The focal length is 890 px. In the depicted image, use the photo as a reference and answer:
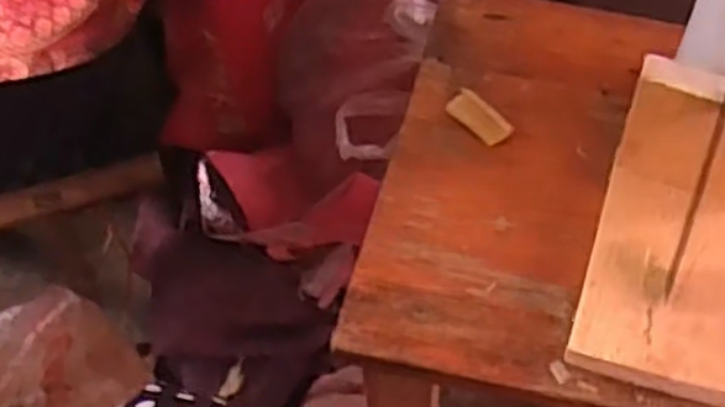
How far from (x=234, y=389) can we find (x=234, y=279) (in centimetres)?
9.8

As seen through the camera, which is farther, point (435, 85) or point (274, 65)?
point (274, 65)

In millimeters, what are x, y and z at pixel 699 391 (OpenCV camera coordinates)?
(148, 83, 377)

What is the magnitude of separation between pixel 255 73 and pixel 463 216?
0.389m

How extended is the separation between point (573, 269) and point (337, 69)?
360 millimetres

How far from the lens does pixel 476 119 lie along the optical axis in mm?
468

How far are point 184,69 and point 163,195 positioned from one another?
0.545ft

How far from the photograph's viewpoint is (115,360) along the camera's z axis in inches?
27.16

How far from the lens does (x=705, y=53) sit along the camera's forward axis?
395mm

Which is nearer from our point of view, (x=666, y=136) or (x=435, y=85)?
(x=666, y=136)

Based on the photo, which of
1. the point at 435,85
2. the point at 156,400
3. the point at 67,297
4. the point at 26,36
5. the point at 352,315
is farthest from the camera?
the point at 67,297

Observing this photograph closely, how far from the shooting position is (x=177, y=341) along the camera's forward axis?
2.623 feet

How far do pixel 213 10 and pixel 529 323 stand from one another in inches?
17.10

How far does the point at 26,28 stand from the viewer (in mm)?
571

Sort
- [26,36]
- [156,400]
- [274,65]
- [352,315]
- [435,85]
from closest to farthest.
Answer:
[156,400] < [352,315] < [435,85] < [26,36] < [274,65]

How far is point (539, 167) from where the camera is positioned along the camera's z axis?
45.7cm

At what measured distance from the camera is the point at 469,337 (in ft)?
1.343

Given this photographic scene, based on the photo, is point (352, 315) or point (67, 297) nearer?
point (352, 315)

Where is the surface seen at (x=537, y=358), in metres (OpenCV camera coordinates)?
(0.080, 0.071, 0.400)

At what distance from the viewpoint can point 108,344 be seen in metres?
0.684

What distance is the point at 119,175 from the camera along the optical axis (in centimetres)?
66.3

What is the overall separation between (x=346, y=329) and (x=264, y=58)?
1.342 ft

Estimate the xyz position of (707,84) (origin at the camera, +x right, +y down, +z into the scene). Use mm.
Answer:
(151, -52, 378)
